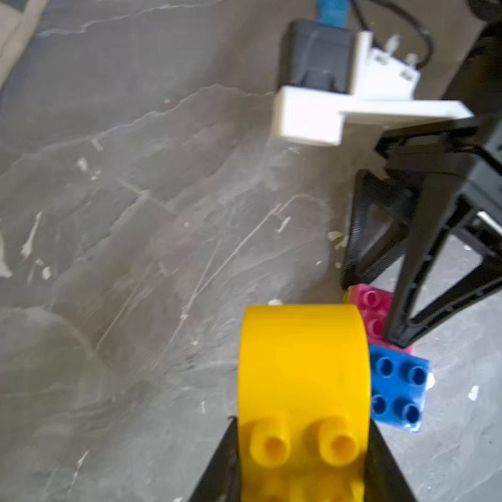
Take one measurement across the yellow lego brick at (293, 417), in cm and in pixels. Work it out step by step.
True span ≈ 3.1 cm
Endpoints: (239, 418), (369, 416)
Span in pixels = √((369 − 239)² + (418 − 416)²) = 130 px
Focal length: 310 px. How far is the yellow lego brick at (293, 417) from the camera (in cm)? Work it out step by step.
Depth = focal length × true span ÷ span in pixels = 310 × 3.1 ÷ 130 = 7.4 cm
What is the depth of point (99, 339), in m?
0.209
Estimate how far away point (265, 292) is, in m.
0.225
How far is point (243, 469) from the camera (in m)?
0.073
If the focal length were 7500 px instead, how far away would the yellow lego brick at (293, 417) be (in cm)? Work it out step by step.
Depth = focal length × true span ÷ span in pixels = 7500 × 3.1 ÷ 130 = 178.8 cm
